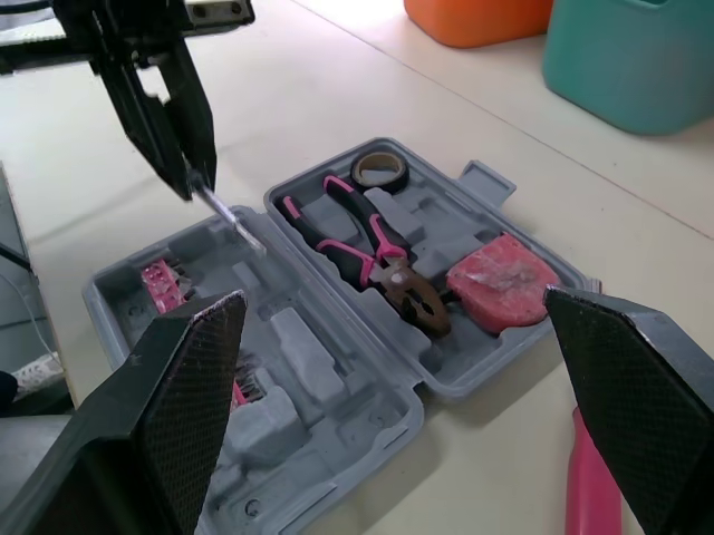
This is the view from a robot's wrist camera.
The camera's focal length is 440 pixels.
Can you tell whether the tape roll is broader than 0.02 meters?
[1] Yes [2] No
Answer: 1
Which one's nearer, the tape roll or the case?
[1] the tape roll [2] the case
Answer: 2
